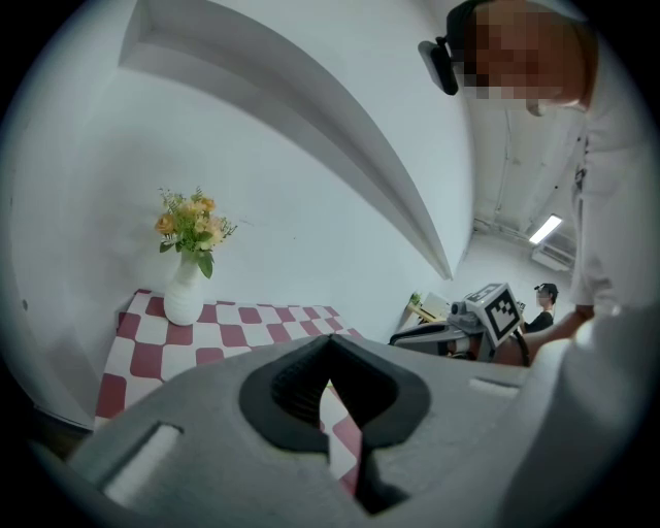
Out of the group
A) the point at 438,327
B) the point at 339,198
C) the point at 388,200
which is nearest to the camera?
the point at 438,327

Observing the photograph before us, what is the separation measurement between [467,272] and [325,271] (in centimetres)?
492.2

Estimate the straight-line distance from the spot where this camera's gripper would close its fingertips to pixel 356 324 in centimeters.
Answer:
110.8

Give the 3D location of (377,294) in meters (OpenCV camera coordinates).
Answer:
(0.360, 0.242, 1.148)

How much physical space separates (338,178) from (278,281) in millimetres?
461

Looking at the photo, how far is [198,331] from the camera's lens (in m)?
0.306

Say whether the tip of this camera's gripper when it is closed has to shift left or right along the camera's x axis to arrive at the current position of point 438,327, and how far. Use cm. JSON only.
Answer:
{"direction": "right", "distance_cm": 17.9}

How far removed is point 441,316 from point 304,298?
1909mm

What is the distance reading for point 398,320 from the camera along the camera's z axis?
1.844 metres

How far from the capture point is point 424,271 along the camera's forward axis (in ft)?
5.796

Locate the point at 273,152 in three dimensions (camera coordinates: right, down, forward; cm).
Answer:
(-17.0, -33.1, 39.3)

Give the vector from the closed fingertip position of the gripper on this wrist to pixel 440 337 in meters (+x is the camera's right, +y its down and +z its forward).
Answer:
(0.147, 0.052, 0.071)

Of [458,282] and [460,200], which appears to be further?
[458,282]

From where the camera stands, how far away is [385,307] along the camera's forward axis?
1359 mm

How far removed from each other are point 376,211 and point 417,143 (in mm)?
382

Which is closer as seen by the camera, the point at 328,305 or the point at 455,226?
the point at 328,305

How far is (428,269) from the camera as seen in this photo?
6.140 ft

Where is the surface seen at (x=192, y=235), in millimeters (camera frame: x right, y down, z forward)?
(-250, -49, 225)

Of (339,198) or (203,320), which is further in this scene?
(339,198)

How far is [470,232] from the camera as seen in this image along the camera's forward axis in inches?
126.87

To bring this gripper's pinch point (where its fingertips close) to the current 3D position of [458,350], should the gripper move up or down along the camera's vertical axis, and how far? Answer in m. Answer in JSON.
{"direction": "down", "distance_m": 0.070}

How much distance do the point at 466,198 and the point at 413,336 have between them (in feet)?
8.114

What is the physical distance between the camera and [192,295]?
29.1 centimetres

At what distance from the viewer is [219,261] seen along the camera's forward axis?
418 mm

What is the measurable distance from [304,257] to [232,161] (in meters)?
0.408

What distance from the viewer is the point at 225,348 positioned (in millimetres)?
314

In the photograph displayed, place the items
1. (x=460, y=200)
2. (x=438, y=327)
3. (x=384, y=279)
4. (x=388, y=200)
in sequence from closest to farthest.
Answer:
(x=438, y=327), (x=388, y=200), (x=384, y=279), (x=460, y=200)
